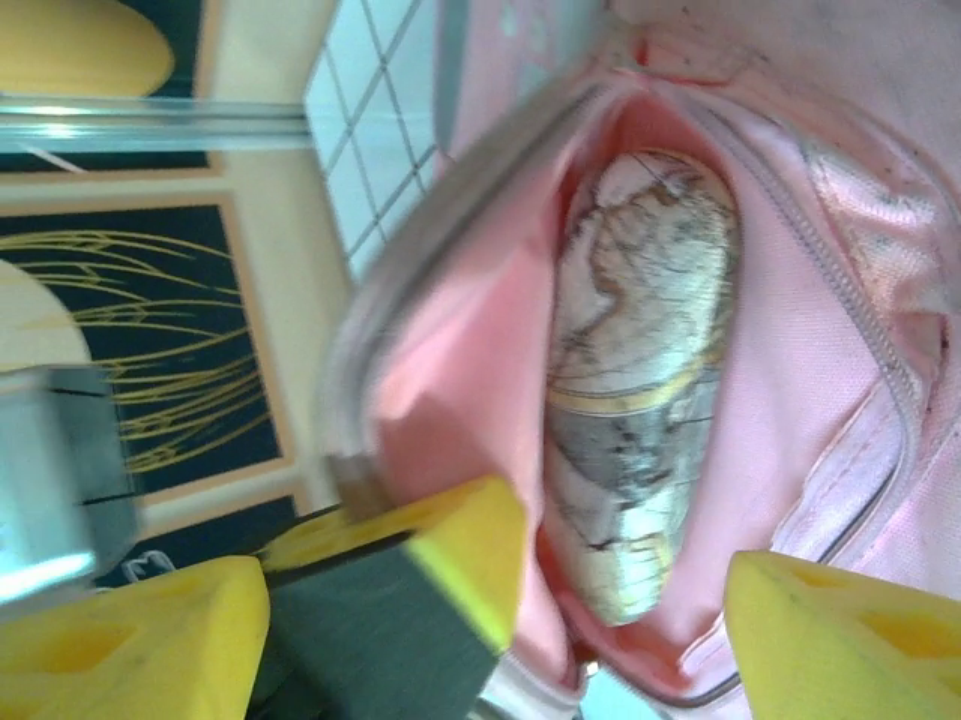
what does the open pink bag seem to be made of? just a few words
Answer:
woven fabric
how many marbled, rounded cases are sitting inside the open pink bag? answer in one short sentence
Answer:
there is one marbled case inside the bag.
The pencil case at (646, 390), left or right of the fingertips, and how much?
Answer:
4.2 centimetres right
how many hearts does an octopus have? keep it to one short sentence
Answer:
an octopus has three hearts.
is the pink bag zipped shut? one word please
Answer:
no
